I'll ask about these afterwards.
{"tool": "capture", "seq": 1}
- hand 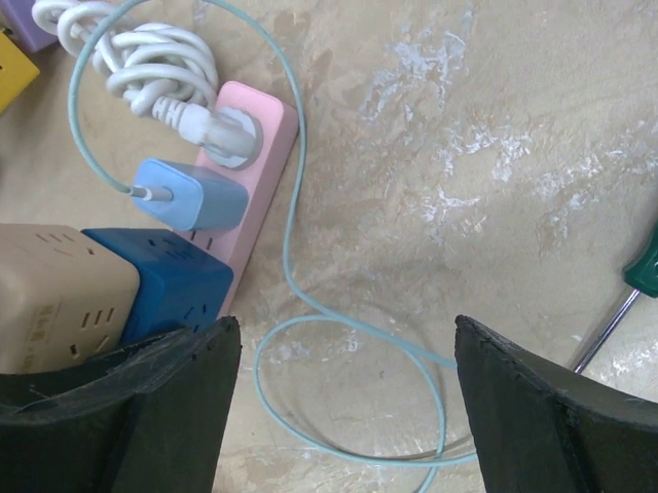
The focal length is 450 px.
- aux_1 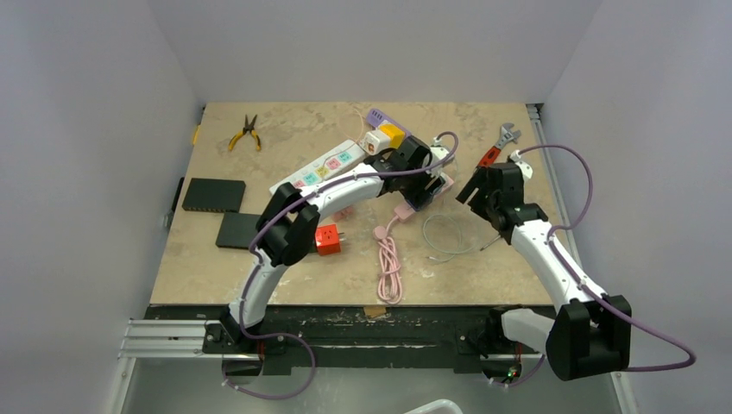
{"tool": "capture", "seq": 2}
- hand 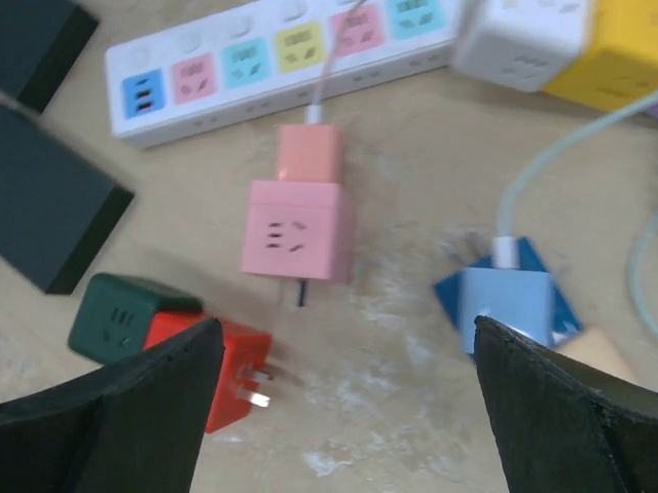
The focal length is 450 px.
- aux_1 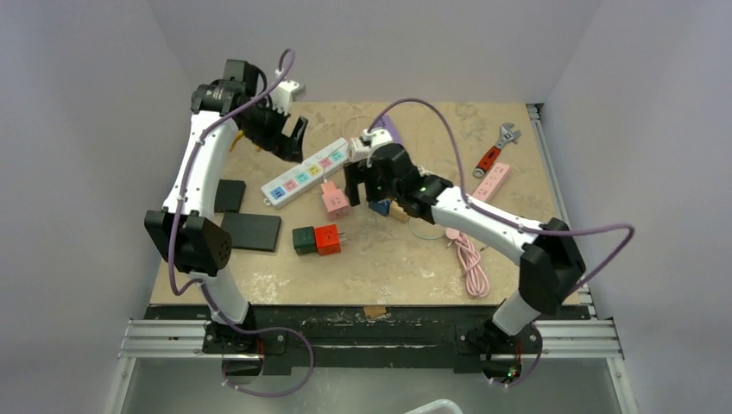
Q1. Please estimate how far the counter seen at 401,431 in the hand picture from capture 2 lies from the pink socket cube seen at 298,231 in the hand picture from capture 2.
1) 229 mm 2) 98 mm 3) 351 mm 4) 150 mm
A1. 4

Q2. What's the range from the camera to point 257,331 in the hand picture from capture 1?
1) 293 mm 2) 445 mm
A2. 1

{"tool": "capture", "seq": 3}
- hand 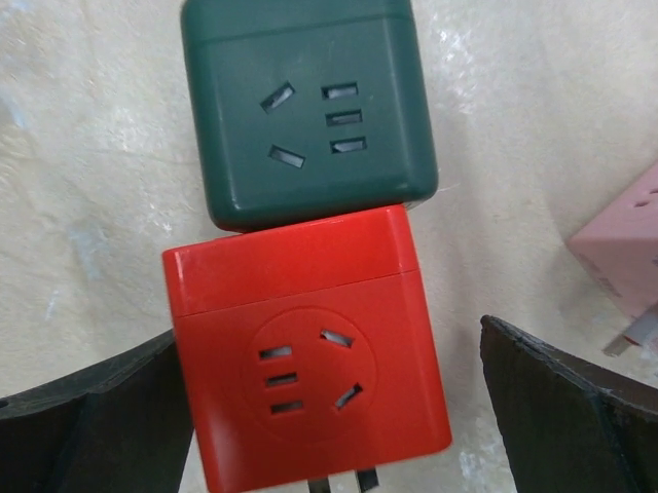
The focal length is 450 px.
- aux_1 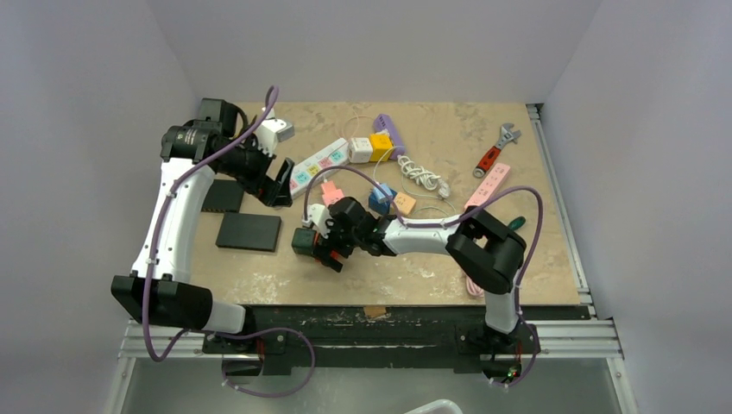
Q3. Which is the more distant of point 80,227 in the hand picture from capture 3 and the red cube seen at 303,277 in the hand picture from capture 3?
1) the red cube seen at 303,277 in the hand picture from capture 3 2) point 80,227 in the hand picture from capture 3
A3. 2

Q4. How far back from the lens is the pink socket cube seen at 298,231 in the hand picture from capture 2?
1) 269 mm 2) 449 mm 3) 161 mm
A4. 1

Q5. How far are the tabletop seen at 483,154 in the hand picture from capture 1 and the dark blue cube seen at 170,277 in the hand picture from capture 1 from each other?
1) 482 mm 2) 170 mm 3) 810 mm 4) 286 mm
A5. 2

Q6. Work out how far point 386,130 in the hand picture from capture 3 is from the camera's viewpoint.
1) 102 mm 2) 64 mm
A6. 1

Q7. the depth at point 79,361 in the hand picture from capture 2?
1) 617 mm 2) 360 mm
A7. 2

